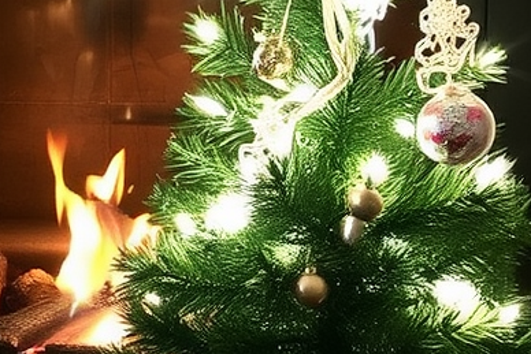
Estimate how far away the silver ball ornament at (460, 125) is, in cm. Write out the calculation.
Edge pixels: (454, 83), (454, 166)
Real size ≈ 9.5 cm
Size in pixels = 166 − 83 = 83 px
Focal length ≈ 1860 px
Distance from the camera = focal length × real size / size in pixels = 1860 × 9.5 / 83 = 212.9 cm
